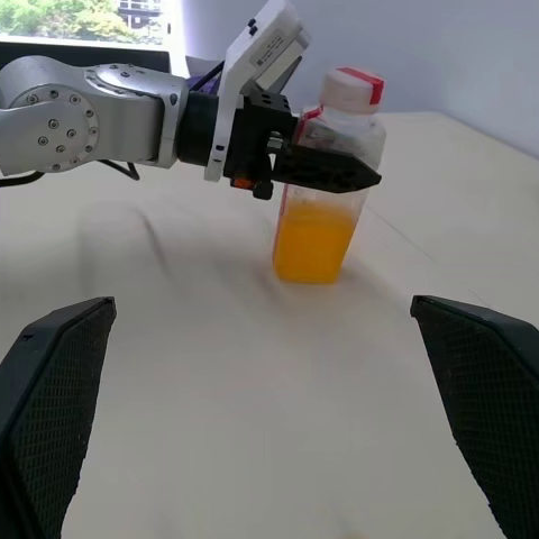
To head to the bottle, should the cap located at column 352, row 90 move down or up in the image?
down

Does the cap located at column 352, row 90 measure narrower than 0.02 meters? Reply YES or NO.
NO

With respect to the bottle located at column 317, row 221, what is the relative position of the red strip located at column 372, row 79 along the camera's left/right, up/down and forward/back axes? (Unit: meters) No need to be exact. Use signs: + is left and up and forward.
[-0.03, 0.09, -0.04]

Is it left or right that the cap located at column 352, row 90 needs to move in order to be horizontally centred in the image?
left

